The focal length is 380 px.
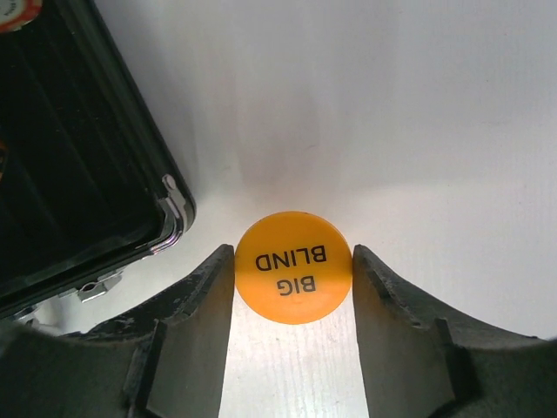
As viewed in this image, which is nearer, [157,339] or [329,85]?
[157,339]

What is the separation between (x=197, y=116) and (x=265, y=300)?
0.290ft

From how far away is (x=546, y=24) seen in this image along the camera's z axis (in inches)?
6.15

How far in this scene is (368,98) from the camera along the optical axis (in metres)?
0.168

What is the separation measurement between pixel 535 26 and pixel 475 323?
15.1 cm

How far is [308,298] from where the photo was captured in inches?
5.79

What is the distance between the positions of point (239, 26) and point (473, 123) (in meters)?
0.114

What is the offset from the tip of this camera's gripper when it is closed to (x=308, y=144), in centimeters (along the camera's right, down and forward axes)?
(0.7, -4.7, 2.5)

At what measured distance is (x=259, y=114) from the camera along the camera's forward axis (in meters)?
0.172

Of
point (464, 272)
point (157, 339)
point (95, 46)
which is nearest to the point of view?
point (157, 339)

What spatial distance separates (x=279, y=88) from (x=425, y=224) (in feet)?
0.314

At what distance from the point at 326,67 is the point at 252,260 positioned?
9.1 centimetres

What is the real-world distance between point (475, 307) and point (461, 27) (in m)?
0.138

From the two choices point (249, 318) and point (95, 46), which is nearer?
point (95, 46)

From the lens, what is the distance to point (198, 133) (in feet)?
0.577

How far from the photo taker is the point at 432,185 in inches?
6.96

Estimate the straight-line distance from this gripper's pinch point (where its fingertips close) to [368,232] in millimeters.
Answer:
52

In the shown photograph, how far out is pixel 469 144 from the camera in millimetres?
171

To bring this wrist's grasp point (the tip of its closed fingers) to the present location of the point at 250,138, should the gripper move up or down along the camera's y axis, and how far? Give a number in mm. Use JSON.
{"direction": "up", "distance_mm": 49}

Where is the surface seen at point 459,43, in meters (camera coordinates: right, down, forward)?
(0.080, -0.073, 0.160)

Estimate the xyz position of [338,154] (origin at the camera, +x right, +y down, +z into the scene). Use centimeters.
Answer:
(2.8, -2.6, 17.5)

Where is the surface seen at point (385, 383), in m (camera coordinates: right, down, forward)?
(0.026, 0.043, 0.090)

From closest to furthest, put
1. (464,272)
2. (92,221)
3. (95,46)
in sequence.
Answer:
(95,46)
(92,221)
(464,272)

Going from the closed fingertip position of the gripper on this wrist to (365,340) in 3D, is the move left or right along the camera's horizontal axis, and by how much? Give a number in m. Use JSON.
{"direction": "right", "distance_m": 0.020}

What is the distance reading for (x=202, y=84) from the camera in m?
0.170

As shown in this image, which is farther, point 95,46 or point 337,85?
point 337,85

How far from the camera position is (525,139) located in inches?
6.66
